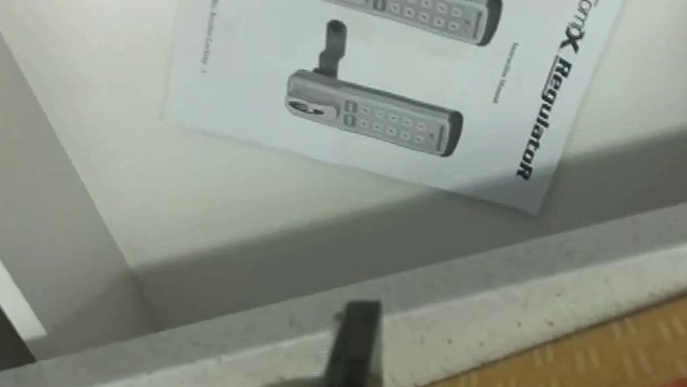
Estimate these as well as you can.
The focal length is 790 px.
Input: Estimate the true distance between point (244, 274) and the paper manual at pixel (403, 64). Use centimeters. Leave out the unit.
Output: 16.1
Input: Is point (98, 151) less than 90cm out from the lens? (yes/no)
Output: yes
Input: Pick the nearer of point (542, 356) and point (224, 164).
Output: point (542, 356)
Input: Depth-wise, which is further back, point (244, 274) or the paper manual at pixel (403, 64)?
Output: point (244, 274)
Input: For this image, determine the depth of point (339, 303). Use centimeters. Leave out the unit.
Output: 31.2
Input: Estimate, in the real 3D scene, the distance from point (178, 76) to point (224, 164). Use centimeters. Leave out the unit.
Output: 5.3
